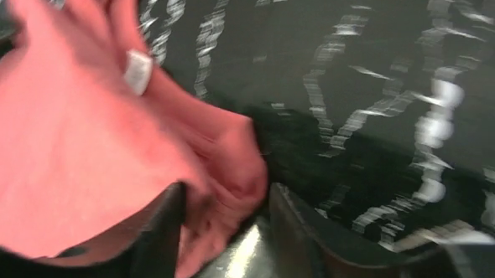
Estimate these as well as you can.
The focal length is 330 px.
The cloth seen at column 65, row 152 lies to the gripper's left.
The camera sees the cloth seen at column 65, row 152 at a depth of 8 inches.
